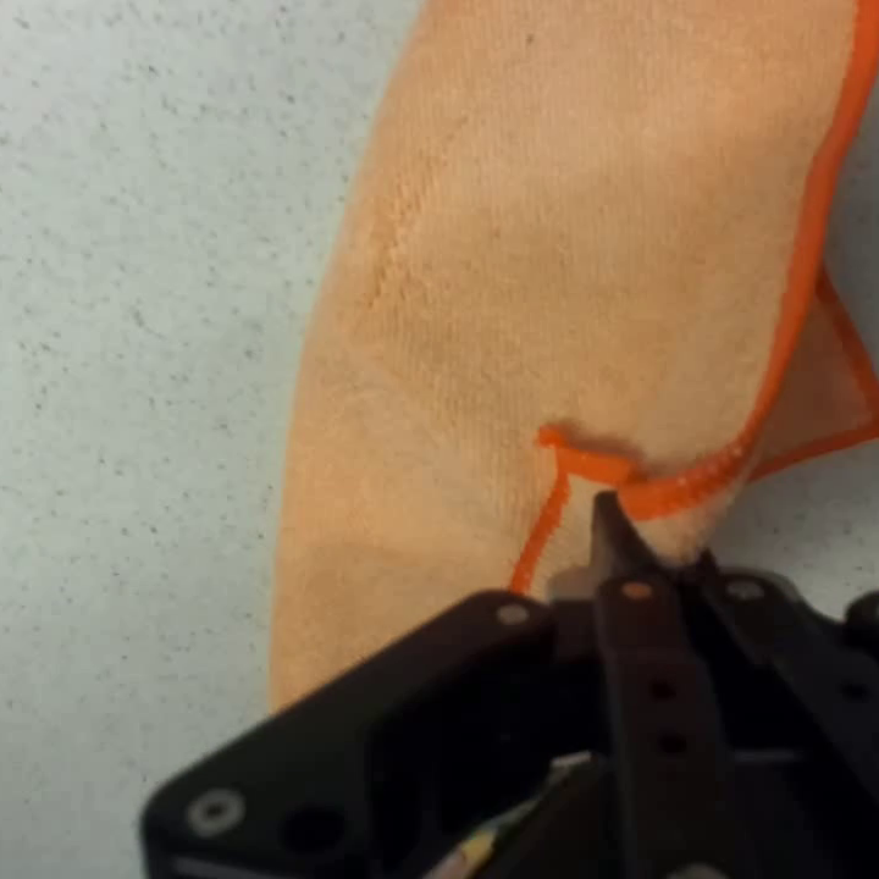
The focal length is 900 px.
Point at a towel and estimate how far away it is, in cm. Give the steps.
Position in the image: (584, 337)
Edges: (303, 352), (864, 352)
Size in pixels = 864 − 303 = 561 px
True size ≈ 16.3 cm
Distance = focal length × true size / size in pixels = 900 × 16.3 / 561 = 26.1 cm
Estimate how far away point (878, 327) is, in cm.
25.6
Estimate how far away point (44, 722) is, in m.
0.345
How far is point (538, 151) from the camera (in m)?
0.232
